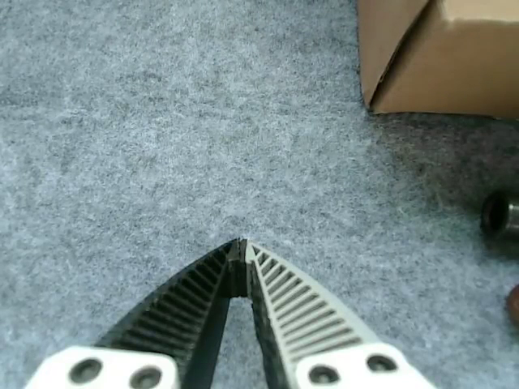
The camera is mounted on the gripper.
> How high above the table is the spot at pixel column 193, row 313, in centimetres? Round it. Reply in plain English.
It's 4 cm up.
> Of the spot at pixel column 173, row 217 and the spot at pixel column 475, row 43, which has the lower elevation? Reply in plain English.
It's the spot at pixel column 173, row 217.
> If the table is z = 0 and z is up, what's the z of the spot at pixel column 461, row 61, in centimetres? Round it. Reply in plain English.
Its height is 4 cm.
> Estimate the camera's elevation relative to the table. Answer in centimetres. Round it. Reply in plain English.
The camera is at 13 cm.
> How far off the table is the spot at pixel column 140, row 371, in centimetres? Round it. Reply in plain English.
Its height is 6 cm.
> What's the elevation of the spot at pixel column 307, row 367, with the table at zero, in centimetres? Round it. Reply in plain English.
It's 6 cm up.
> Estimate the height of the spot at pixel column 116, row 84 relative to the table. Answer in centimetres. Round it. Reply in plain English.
It's 0 cm up.
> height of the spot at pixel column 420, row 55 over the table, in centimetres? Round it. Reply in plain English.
It's 4 cm up.
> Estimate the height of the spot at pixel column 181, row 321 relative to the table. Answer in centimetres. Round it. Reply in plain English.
Its height is 4 cm.
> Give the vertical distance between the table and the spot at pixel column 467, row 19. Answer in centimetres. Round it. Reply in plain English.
Its height is 6 cm.
